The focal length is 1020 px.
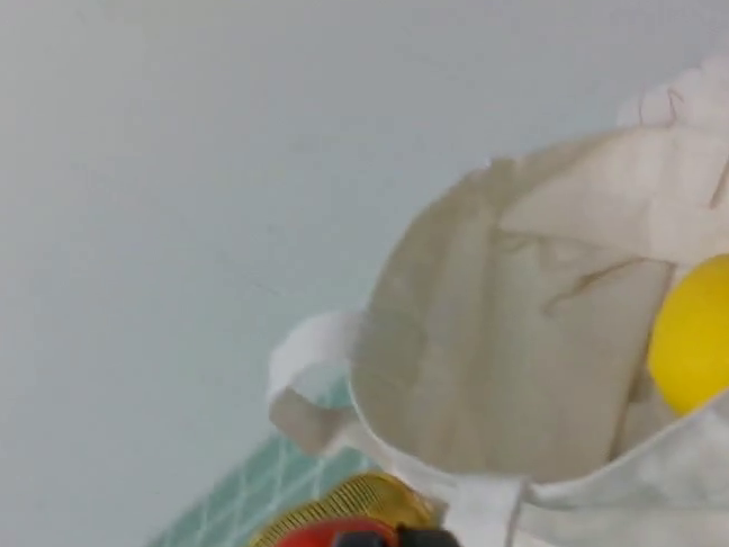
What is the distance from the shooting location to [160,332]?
2.463ft

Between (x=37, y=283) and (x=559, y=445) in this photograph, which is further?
(x=37, y=283)

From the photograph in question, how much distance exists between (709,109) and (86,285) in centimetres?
45.6

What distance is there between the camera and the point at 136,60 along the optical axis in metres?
0.633

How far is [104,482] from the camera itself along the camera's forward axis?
2.721 ft

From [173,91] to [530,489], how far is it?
1.387 feet

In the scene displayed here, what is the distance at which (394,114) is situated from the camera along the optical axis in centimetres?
66.5

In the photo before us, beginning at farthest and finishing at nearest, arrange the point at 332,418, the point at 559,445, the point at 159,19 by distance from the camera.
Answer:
the point at 159,19 → the point at 332,418 → the point at 559,445

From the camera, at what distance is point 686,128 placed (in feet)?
1.426

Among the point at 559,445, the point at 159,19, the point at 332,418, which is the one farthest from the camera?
the point at 159,19

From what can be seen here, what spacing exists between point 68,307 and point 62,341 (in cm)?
3.2

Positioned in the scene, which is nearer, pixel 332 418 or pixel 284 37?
pixel 332 418

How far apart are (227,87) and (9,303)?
0.234 meters

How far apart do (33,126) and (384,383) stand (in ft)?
1.190

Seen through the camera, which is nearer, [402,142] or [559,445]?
[559,445]

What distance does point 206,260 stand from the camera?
719 mm

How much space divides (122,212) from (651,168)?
0.382 metres

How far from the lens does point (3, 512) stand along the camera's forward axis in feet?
2.760

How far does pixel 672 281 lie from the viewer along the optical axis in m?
0.450

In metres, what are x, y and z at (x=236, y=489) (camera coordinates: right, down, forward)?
(-0.090, 0.151, 0.705)

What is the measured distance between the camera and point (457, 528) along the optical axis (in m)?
0.312

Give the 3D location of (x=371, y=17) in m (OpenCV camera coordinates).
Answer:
(0.004, -0.154, 0.626)

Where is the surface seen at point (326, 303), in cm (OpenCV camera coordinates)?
(-2.8, 2.2, 74.4)
